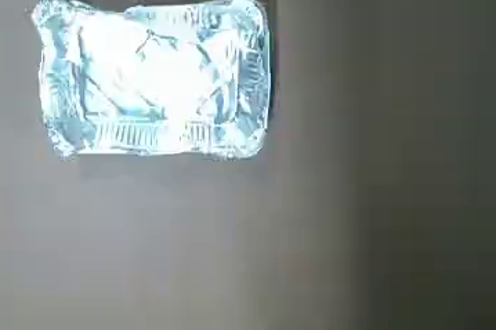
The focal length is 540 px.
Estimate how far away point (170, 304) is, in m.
0.639
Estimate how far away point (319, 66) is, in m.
0.549
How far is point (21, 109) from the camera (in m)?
0.583
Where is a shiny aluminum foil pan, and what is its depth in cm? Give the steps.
Position in the image: (166, 79)
Edge pixels: (41, 80), (269, 74)
Apparent size = √((269 - 41)² + (80 - 74)²) = 228 px
Physical size ≈ 23.0 cm
Distance = focal length · physical size / apparent size = 540 · 23.0 / 228 = 54.5 cm
